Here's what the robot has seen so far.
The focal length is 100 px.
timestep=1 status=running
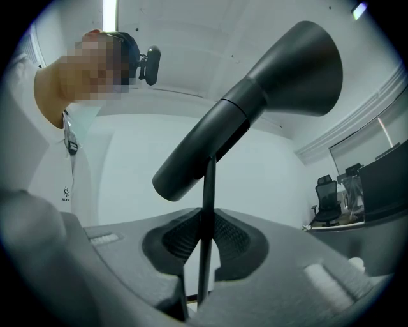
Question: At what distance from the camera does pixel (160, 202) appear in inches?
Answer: about 34.3 inches

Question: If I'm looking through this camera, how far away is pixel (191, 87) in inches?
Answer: about 75.9 inches

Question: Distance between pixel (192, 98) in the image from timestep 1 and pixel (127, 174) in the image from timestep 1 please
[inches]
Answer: about 76.4 inches

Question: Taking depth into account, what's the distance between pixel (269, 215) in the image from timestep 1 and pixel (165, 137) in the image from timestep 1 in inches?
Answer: about 73.5 inches

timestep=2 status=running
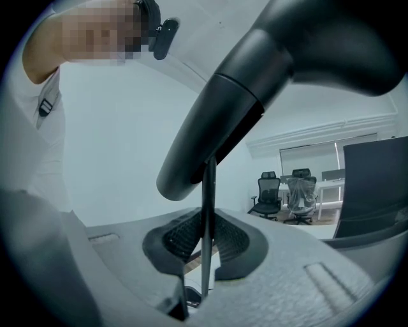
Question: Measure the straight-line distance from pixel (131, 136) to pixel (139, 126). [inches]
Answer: about 4.9 inches

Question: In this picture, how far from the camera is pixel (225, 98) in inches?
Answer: about 3.2 inches

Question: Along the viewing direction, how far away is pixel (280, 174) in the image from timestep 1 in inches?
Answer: about 62.5 inches

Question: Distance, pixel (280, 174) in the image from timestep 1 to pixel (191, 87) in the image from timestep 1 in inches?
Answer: about 105.1 inches

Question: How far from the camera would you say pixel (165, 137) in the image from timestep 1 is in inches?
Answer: about 46.0 inches

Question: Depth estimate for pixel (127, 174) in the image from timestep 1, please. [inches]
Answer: about 33.6 inches

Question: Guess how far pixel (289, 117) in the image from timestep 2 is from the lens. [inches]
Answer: about 87.6 inches

